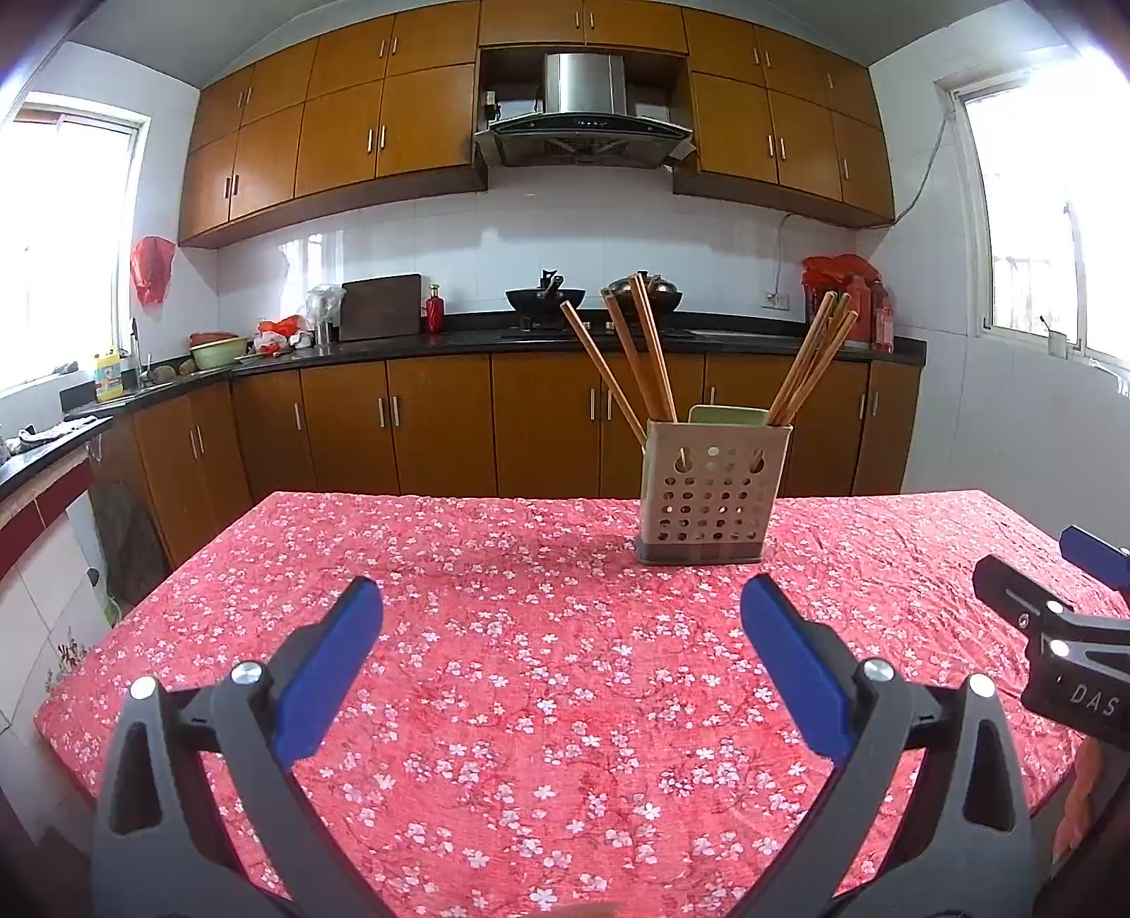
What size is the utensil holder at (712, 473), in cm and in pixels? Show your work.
True span ≈ 15.3 cm
Opposite edges: (707, 563), (721, 406)
Span in the image = √((721 − 707)² + (563 − 406)²) = 158 px
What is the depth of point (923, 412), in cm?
148.0
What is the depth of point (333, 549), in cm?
40.8
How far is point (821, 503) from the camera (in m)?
0.515
